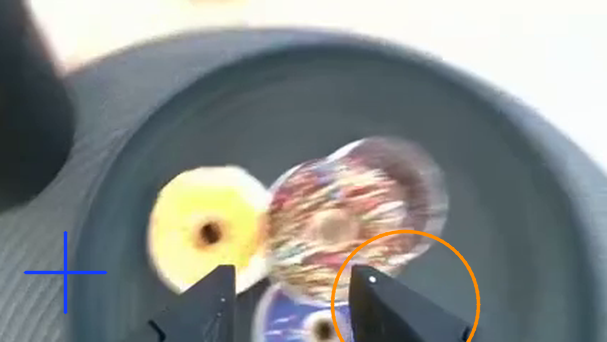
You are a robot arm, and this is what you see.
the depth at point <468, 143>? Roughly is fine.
204 millimeters
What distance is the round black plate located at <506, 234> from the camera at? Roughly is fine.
199 millimeters
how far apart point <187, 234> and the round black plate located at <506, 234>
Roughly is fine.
130 millimeters
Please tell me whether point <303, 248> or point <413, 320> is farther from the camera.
point <303, 248>
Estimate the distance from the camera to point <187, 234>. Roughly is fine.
166 millimeters
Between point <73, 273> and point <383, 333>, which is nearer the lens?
point <383, 333>
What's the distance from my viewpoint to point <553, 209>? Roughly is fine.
193 millimeters
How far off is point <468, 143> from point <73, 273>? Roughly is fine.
165 millimeters
